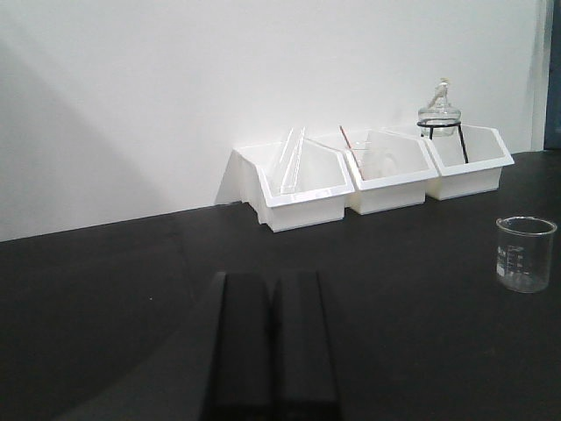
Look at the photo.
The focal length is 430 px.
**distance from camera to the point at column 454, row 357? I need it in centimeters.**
38.8cm

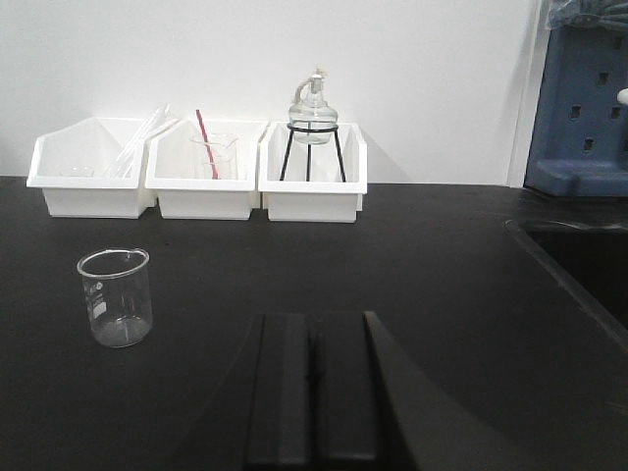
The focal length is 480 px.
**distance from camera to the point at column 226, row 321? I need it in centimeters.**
46.9cm

